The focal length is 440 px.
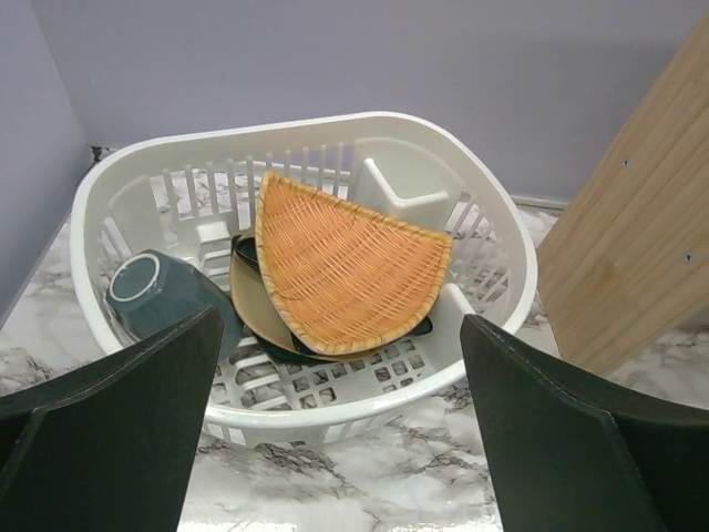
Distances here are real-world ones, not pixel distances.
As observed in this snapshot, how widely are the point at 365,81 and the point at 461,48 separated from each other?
13.1 centimetres

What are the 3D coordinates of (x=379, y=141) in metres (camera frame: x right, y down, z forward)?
(0.027, -0.161, 0.538)

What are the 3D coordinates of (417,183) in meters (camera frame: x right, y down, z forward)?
(0.075, -0.110, 0.545)

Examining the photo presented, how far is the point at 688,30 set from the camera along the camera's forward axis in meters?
0.53

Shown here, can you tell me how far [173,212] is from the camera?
48.2 centimetres

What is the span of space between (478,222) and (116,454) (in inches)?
17.90

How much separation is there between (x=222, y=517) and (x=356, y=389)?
17.2cm

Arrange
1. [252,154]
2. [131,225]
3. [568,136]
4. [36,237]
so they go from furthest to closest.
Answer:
[568,136] → [36,237] → [252,154] → [131,225]

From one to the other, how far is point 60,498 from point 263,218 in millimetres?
395

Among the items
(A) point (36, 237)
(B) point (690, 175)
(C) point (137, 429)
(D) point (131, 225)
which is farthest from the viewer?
(A) point (36, 237)

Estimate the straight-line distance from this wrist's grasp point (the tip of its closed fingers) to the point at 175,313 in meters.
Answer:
0.26

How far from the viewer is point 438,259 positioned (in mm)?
487

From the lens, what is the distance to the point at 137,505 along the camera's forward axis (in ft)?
0.31

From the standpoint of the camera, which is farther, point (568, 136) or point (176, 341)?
point (568, 136)

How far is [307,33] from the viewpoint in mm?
539

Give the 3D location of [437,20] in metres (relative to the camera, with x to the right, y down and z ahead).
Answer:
(0.097, -0.306, 0.526)

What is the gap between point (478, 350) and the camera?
0.13 m

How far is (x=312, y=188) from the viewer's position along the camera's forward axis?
0.50m

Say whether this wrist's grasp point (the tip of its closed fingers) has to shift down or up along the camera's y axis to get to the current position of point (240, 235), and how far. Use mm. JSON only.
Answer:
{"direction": "up", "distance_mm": 59}

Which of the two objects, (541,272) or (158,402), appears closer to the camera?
(158,402)

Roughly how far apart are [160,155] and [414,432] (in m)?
0.38

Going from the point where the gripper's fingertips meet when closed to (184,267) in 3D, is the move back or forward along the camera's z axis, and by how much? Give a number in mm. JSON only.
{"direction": "forward", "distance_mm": 225}

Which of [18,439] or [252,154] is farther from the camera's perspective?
[252,154]

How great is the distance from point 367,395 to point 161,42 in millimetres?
504

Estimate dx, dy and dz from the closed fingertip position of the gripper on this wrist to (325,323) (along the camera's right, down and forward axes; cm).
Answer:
(-2.4, 3.0, 26.1)

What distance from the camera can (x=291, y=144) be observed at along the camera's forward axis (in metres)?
0.49

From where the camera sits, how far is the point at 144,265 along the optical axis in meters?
0.36
